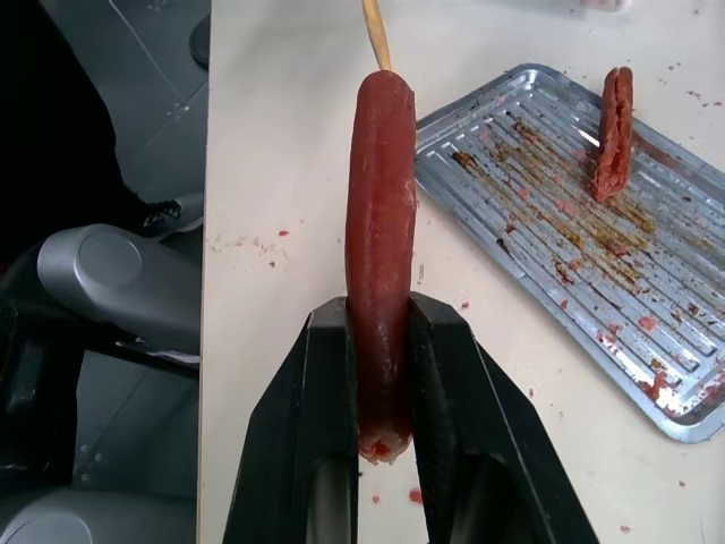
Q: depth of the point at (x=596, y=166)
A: The camera is 269 mm from the point at (x=596, y=166).
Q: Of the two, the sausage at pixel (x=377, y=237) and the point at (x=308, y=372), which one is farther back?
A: The sausage at pixel (x=377, y=237) lies farther out.
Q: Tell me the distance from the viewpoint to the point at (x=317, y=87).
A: It's roughly 327 mm from the lens.
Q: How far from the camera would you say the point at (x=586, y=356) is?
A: About 219 mm.
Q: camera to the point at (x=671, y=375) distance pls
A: The depth is 209 mm.
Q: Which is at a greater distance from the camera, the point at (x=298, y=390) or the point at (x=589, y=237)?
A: The point at (x=589, y=237).
